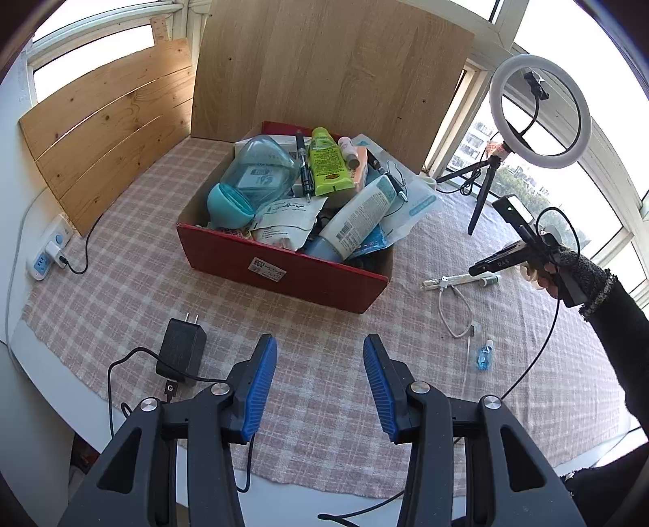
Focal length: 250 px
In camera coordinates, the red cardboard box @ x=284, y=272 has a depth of twenty-eight centimetres.
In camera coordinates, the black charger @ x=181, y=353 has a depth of twenty-two centimetres.
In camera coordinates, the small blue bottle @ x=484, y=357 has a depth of thirty-one centimetres.
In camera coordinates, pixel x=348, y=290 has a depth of twenty-eight centimetres.
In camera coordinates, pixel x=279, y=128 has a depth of forty-one centimetres.
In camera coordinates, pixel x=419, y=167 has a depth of forty-six centimetres.
